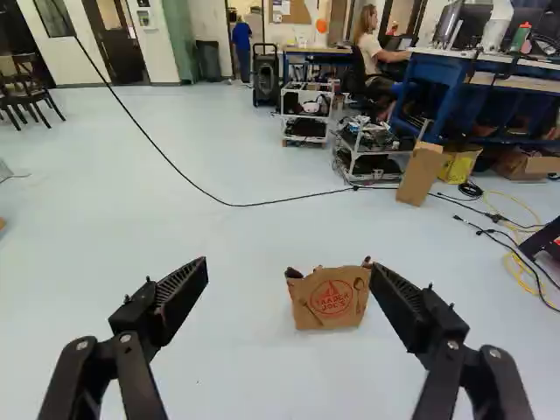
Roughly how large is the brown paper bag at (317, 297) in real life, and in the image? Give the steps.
True span: about 32.5 cm
Edge pixels: (291, 298), (367, 296)
Span in pixels = sqrt((367 - 291)^2 + (298 - 296)^2) = 76 px
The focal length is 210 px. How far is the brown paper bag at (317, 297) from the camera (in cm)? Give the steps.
Depth = focal length * true span / span in pixels = 210 * 32.5 / 76 = 89.8 cm
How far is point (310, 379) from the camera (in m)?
0.814
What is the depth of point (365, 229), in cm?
146.1
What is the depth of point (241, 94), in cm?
470.4
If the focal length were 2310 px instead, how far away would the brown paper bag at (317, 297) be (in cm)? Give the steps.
Depth = focal length * true span / span in pixels = 2310 * 32.5 / 76 = 987.8 cm
